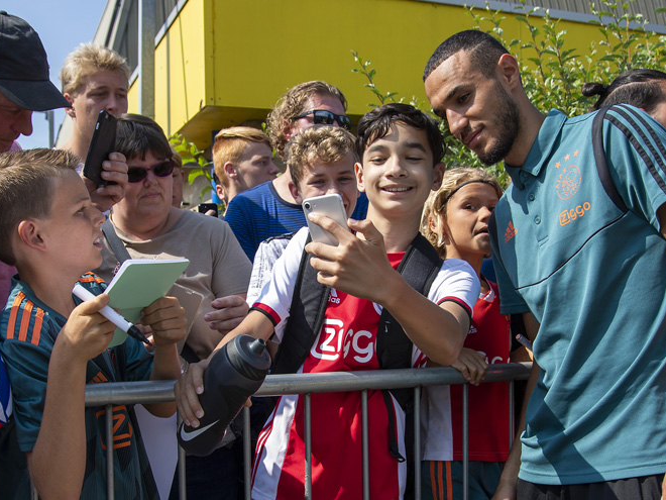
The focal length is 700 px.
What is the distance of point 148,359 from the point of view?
2.54 m

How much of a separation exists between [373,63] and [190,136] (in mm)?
3079

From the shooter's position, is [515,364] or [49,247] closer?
[49,247]

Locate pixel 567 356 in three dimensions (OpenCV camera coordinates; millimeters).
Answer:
(738, 333, 2190)

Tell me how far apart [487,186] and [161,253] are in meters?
1.55

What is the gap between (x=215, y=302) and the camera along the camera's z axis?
2.82 m

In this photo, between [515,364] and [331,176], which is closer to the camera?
[515,364]

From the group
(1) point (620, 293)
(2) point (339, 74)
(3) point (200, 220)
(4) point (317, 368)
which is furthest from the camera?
(2) point (339, 74)

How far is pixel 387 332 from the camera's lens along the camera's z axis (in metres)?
2.53

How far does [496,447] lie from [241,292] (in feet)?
4.16

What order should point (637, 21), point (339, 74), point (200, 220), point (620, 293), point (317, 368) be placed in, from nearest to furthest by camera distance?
point (620, 293) < point (317, 368) < point (200, 220) < point (637, 21) < point (339, 74)

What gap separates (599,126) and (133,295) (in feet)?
4.98

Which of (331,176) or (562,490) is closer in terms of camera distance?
(562,490)

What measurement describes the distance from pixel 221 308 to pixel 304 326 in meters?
0.48

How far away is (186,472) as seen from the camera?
2.81 m

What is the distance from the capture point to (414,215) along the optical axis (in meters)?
2.69

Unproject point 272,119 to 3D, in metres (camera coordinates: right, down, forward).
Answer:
(-0.37, -0.81, 4.31)

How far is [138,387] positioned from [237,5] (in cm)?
784

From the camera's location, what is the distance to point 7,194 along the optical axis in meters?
2.24

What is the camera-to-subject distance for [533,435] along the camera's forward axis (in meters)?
2.33

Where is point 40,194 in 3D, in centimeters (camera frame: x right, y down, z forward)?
(-94, -18, 225)

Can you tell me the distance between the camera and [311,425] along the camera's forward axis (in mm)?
2527

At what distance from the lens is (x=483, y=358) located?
267cm
